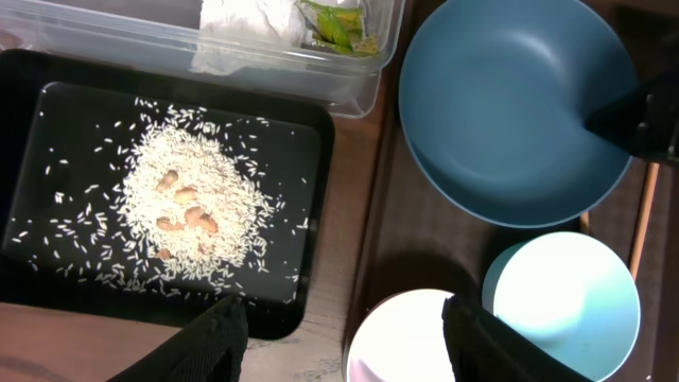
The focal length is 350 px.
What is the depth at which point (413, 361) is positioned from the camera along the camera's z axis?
0.299 m

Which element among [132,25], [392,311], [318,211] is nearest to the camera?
[132,25]

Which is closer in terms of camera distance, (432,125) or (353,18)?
(353,18)

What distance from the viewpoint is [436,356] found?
0.986 feet

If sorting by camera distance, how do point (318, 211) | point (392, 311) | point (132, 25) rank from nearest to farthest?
point (132, 25), point (392, 311), point (318, 211)

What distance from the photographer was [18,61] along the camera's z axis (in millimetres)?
269

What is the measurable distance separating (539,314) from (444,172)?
149mm

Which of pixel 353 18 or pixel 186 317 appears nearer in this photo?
pixel 353 18

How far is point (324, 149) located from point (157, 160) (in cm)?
14.7

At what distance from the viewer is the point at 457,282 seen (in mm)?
309

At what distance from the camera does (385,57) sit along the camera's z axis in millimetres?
213

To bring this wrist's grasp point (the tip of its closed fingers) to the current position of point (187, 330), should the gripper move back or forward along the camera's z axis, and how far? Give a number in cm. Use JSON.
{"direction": "back", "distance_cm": 2.2}

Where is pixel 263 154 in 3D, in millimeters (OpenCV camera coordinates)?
(-70, -33, 308)

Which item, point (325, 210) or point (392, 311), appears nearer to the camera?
point (392, 311)

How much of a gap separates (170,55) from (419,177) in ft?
0.732

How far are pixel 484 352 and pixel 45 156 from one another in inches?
14.65

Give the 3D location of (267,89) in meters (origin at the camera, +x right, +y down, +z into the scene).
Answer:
(-0.062, -0.086, 0.289)

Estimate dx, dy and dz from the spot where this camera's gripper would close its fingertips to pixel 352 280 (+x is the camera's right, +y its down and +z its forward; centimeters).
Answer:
(1.1, 4.5, 20.9)

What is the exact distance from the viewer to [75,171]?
29.7cm

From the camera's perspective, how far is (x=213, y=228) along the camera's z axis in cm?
29.9

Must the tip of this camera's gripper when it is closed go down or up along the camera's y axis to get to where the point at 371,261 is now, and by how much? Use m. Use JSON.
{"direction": "down", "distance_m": 0.028}

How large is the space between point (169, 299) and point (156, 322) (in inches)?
0.76

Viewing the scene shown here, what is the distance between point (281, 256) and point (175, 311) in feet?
0.324

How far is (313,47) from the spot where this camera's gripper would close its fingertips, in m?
0.180

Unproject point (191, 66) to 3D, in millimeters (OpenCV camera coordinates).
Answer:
(-116, -97, 265)

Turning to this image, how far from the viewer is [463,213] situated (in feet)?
1.032

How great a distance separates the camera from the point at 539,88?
32.6 cm
